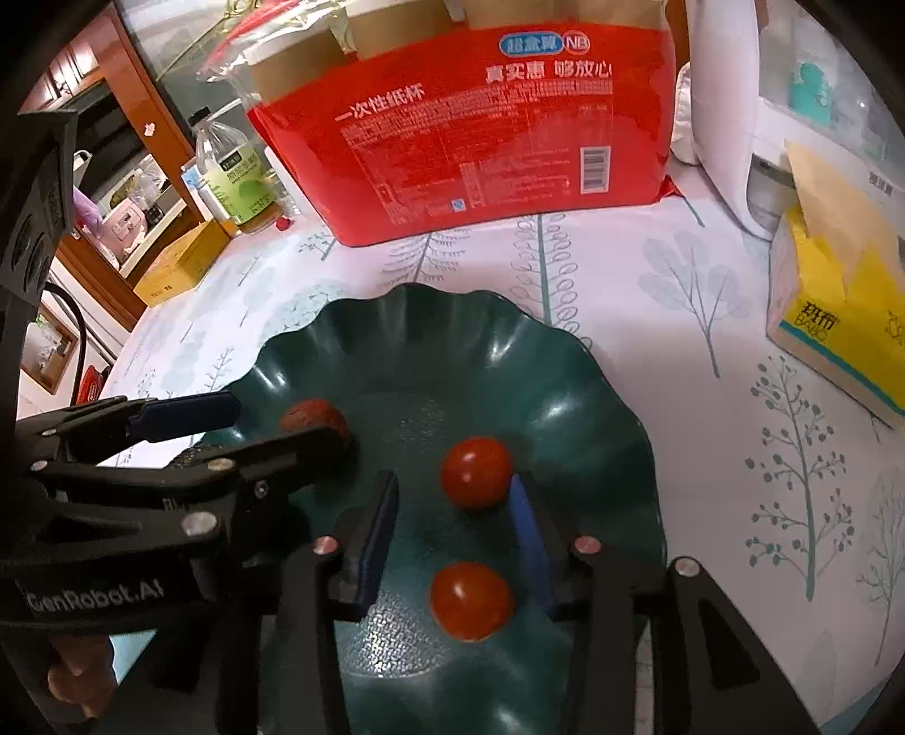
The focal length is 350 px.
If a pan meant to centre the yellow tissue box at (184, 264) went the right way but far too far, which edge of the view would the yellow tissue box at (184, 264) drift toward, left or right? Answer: Right
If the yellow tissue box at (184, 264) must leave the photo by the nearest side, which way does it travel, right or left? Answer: Left
